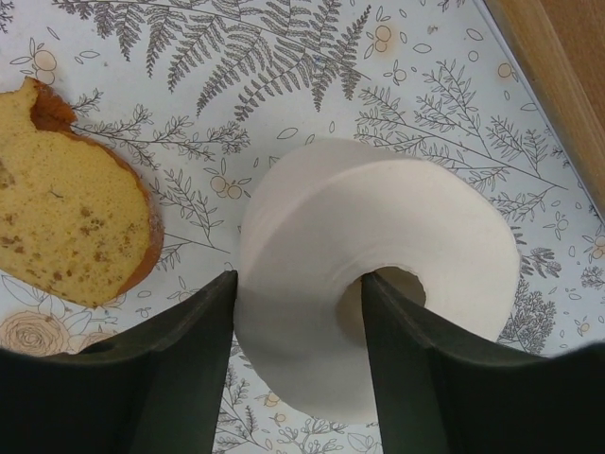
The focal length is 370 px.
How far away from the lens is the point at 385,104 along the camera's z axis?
0.215 m

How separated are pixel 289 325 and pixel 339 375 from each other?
3.1cm

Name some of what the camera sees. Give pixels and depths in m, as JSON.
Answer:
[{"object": "bread slice", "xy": [66, 218], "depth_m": 0.187}]

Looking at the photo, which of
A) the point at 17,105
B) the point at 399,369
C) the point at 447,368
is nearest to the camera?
the point at 447,368

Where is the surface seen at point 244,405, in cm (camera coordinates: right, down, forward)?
(-4.2, 12.5, 26.6)

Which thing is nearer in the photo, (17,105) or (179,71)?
(17,105)

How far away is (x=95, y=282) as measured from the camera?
0.199 m

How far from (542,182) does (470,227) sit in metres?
0.151

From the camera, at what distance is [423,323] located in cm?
9.0

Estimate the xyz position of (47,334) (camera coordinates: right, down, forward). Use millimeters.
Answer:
(-160, 64, 230)

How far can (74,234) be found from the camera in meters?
0.190

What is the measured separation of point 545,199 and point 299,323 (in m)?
0.207

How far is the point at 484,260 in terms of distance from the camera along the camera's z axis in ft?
0.456

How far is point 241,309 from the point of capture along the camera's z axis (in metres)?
0.133

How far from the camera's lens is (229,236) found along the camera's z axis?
22.6 centimetres

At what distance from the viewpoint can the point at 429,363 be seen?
70 mm

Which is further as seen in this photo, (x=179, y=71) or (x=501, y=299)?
(x=179, y=71)
